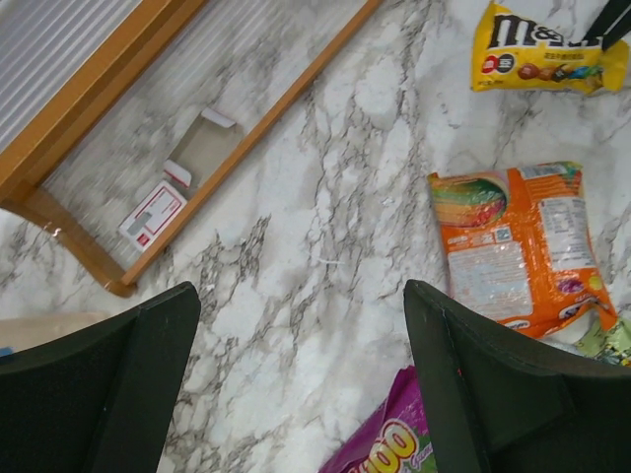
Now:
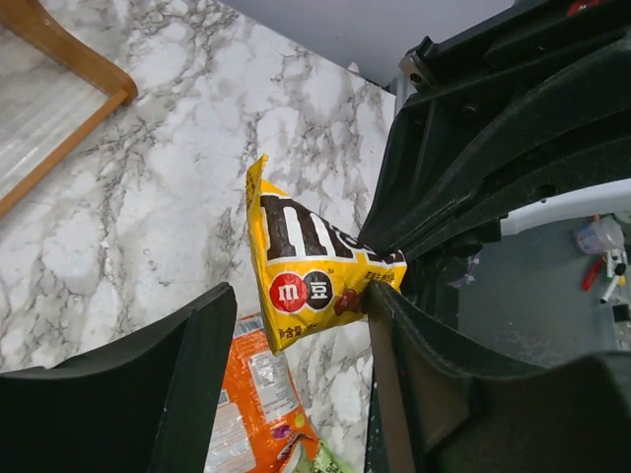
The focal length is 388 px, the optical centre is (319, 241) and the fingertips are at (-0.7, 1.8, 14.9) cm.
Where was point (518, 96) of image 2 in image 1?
out of view
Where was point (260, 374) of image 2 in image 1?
[552, 220]
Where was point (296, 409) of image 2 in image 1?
[592, 269]
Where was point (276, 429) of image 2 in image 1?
[564, 281]
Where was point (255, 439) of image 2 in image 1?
[536, 285]
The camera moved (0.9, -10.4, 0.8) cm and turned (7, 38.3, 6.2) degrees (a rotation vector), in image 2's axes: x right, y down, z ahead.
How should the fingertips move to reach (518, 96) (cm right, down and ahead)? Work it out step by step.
Same point in image 1: out of view, so can't triangulate
Depth: about 14.2 cm
Right of the camera = (x - centre x) * depth / focal length = (518 - 319) * 14.2 / 388 = 7.3 cm
Down from the camera = (y - centre y) * depth / focal length = (96 - 241) * 14.2 / 388 = -5.3 cm
From the fingertips = (right, down, depth) - fingertips = (7.3, -5.3, 14.2) - (-0.7, 1.8, 14.9) = (8.0, -7.1, -0.7) cm
If I closed now, would that point be between the fingertips? no
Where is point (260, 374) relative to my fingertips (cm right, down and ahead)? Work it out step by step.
Same point in image 1: (552, 220)
Lens distortion: small
Without the rotation = (552, 220) rotated by (-7, -38.3, -6.2) degrees = (269, 260)
Shift in y = 260 - 374 = -114 px
Pixels from centre = 260 - 241 = 19 px
Depth = (focal length * move down - pixels from centre * move ahead) / shift = (388 * (-10.4) - 19 * 0.8) / (-114) = (-4035.2 - 15.2) / (-114) = -4050.4 / (-114) = 35.5 cm
Right of the camera = (x - centre x) * depth / focal length = (260 - 319) * 35.5 / 388 = -5.4 cm
Down from the camera = (y - centre y) * depth / focal length = (374 - 241) * 35.5 / 388 = 12.2 cm
From the fingertips = (right, down, depth) - fingertips = (-5.4, 12.2, 35.5) - (-0.7, 1.8, 14.9) = (-4.7, 10.4, 20.6) cm
If I closed now, would that point be between the fingertips? no
